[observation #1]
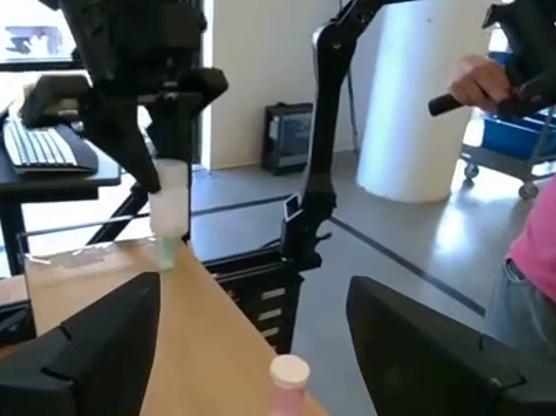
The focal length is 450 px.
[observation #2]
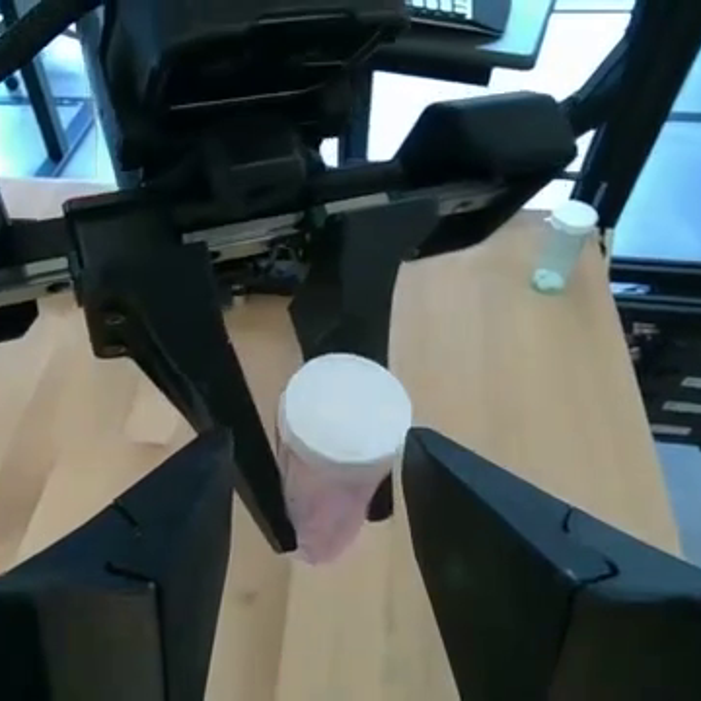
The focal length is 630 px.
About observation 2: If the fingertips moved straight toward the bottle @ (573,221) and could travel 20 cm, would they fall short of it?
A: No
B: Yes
B
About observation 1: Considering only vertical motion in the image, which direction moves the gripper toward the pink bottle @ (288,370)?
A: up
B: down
B
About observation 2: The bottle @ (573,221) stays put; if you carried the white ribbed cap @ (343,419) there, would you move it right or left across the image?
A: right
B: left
A
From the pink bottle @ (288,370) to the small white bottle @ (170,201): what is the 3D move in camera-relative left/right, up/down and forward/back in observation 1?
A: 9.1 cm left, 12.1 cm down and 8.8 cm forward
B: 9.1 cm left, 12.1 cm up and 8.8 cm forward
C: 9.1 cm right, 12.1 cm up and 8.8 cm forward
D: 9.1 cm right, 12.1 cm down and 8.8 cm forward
B
